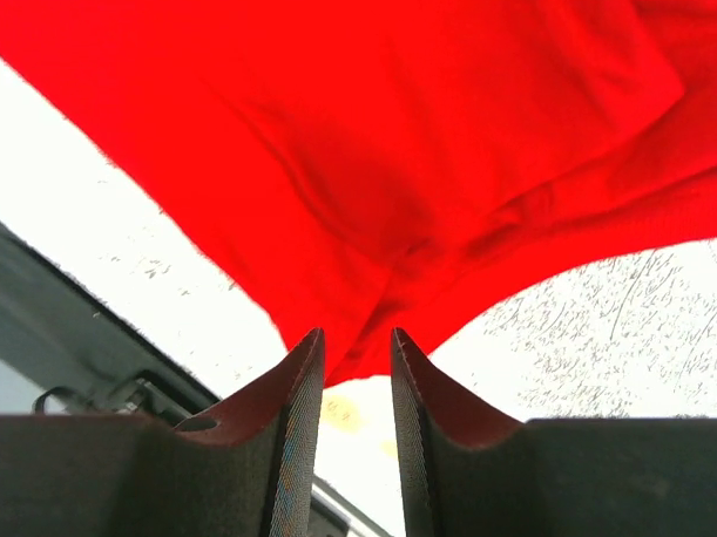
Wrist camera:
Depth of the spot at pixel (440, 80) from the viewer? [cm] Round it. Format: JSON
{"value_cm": 15}
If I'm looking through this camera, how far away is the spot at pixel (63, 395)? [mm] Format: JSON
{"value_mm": 326}
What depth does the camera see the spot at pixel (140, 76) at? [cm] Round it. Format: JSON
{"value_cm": 18}
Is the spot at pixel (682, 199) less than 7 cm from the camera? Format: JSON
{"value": false}
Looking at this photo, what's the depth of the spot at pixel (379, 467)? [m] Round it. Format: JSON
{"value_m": 0.29}
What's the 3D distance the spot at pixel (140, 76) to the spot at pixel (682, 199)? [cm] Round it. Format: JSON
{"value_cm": 20}
